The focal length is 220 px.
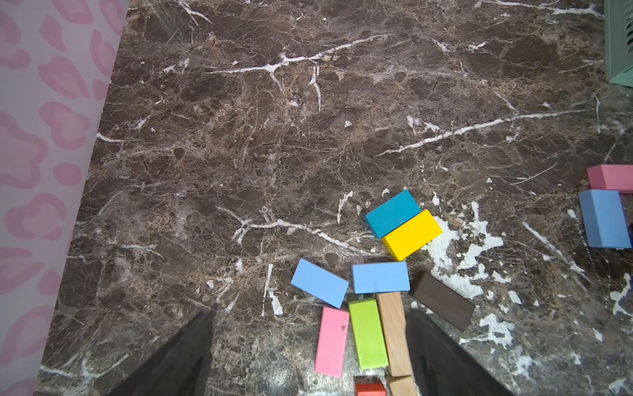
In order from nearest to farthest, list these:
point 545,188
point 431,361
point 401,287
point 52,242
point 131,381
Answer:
1. point 131,381
2. point 431,361
3. point 401,287
4. point 545,188
5. point 52,242

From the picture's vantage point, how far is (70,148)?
0.34m

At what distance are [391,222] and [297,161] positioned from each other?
139mm

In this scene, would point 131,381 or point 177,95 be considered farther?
point 177,95

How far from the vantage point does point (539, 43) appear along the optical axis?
31.6 cm

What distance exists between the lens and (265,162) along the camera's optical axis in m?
0.30

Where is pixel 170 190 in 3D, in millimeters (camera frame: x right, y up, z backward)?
(-188, 8, -300)

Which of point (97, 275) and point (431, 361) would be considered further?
point (97, 275)

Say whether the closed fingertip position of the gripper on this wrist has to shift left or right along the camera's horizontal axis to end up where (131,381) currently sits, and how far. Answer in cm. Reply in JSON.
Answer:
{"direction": "left", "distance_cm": 4.8}

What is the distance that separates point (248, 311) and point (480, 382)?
0.806 ft

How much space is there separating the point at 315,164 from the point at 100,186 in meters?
0.30

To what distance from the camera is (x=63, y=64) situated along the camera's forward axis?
327 mm

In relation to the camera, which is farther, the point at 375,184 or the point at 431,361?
the point at 375,184

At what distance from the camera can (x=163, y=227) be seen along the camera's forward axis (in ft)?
0.95

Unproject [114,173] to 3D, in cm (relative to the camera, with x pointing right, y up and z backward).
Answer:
(-27.4, 3.2, -31.1)

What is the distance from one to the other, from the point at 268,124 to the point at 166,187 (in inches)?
6.34

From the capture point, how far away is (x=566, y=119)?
0.29 meters

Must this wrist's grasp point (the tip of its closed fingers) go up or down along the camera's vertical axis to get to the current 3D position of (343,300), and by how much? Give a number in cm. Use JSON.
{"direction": "down", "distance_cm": 6.2}

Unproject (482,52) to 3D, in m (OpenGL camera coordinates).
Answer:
(0.250, 0.196, -0.319)

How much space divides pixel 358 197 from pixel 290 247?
10.4cm

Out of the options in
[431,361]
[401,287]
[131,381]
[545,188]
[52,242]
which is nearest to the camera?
[131,381]

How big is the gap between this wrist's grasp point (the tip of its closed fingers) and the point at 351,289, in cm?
17.8

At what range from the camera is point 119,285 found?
0.28 metres

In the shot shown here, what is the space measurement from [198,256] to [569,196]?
1.509 feet

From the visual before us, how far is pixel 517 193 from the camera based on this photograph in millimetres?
272

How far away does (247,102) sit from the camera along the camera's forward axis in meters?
0.32

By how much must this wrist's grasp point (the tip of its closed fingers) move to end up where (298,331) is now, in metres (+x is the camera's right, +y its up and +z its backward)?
(-0.013, -0.093, -0.158)
